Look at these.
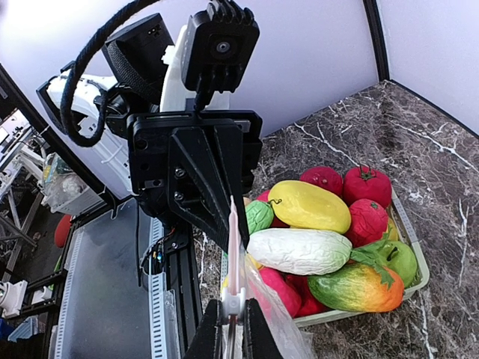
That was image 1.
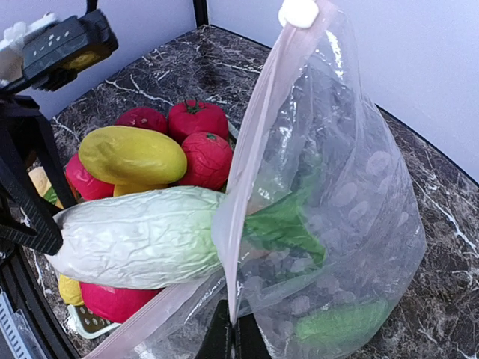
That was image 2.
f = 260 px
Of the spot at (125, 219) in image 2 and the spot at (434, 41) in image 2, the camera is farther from the spot at (434, 41) in image 2.
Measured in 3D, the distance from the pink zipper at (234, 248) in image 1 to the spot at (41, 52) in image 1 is 718 millimeters.
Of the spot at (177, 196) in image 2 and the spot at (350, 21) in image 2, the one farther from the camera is the spot at (350, 21) in image 2.
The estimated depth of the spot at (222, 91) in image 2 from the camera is 509 millimeters.
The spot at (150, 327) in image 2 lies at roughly 112 millimeters from the camera.
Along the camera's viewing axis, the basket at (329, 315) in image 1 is 277 millimeters out.
